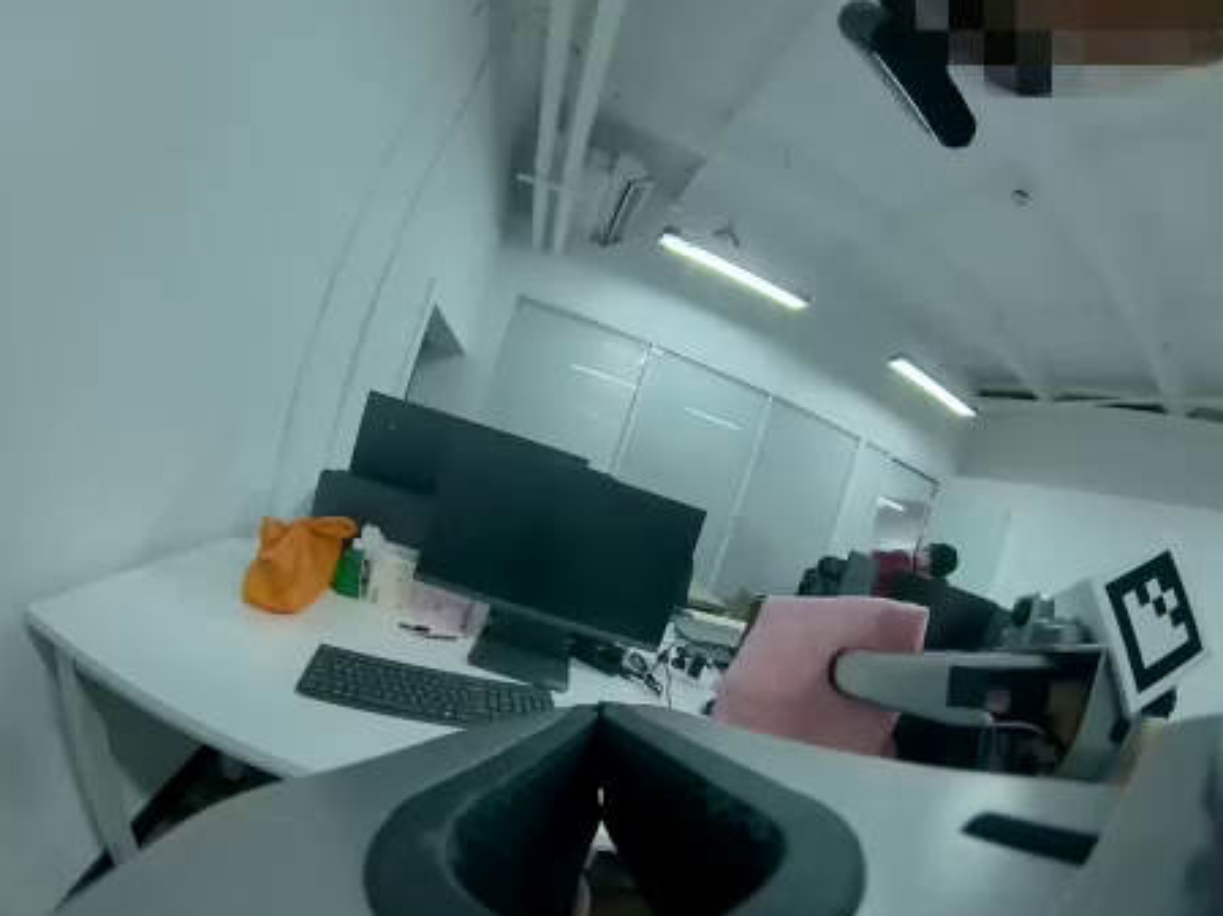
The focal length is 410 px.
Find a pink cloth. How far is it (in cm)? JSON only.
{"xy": [775, 689], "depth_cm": 20.5}
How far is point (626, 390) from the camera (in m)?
3.363
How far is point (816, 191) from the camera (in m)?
2.294
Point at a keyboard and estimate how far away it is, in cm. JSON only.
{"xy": [346, 678], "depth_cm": 55.2}
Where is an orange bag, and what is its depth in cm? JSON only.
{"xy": [292, 566], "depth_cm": 66.5}
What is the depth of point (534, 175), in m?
2.051
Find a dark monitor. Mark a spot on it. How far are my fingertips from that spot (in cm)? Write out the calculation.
Where the fingertips would meet: pixel (624, 702), depth ≈ 11.0 cm
Dark monitor: pixel (563, 547), depth ≈ 81.8 cm
Ahead = object depth - fingertip depth = 81.8 - 11.0 = 70.8 cm
Right of the fingertips ≈ -7.3 cm
Down from the fingertips ≈ 1.6 cm
Straight-line distance = √(ahead² + right² + down²) = √(70.8² + (-7.3)² + 1.6²) = 71.2 cm
